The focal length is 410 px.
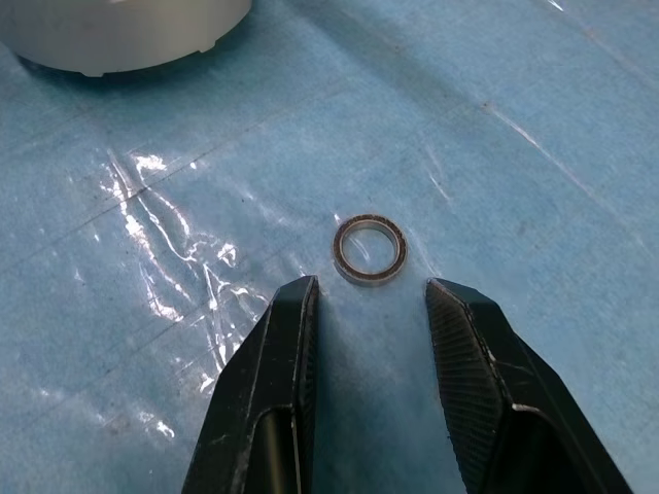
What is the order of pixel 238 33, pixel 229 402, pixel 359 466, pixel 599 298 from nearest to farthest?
pixel 229 402, pixel 359 466, pixel 599 298, pixel 238 33

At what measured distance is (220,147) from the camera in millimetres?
124

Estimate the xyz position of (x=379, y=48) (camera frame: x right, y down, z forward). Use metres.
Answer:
(0.020, -0.074, 0.148)

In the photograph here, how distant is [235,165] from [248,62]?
1.70 inches

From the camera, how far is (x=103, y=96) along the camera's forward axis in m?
0.13

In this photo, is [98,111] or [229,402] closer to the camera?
[229,402]

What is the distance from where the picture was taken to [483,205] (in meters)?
0.12

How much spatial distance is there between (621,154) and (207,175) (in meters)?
0.14

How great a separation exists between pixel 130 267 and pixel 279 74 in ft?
0.26

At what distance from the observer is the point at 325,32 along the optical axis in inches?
5.89

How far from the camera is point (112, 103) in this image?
12.9 centimetres

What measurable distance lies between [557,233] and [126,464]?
0.13 meters

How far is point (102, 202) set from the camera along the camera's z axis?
0.12 meters

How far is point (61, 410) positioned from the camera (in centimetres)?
9.2

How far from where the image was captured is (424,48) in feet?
0.49

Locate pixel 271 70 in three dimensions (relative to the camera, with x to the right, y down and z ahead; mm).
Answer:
(-18, -62, 139)

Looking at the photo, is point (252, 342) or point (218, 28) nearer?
point (252, 342)

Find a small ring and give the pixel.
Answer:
[370, 248]
